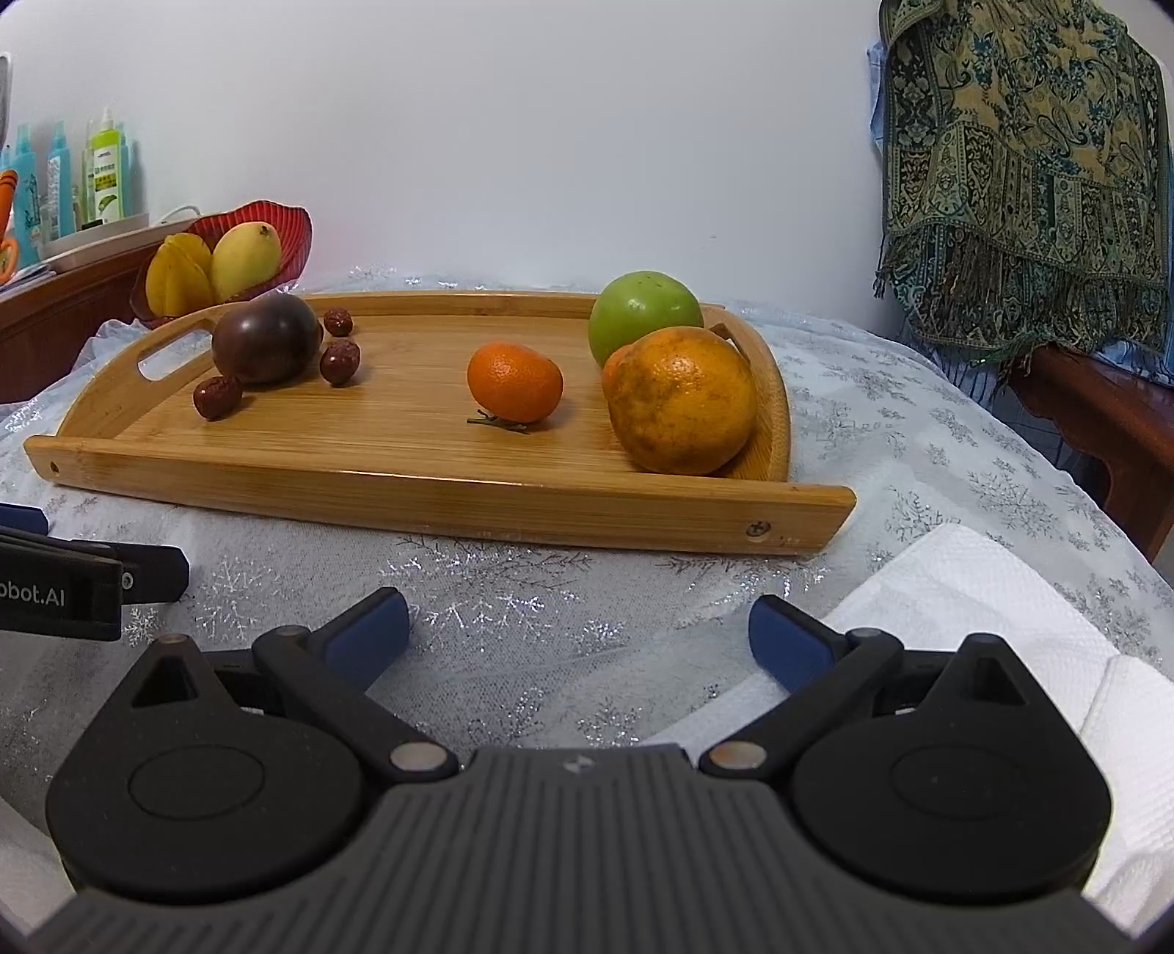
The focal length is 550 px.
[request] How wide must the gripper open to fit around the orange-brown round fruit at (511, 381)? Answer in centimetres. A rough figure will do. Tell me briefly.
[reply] Somewhere near 4cm.
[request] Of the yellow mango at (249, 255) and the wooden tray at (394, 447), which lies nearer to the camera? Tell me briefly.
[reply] The wooden tray sits closer.
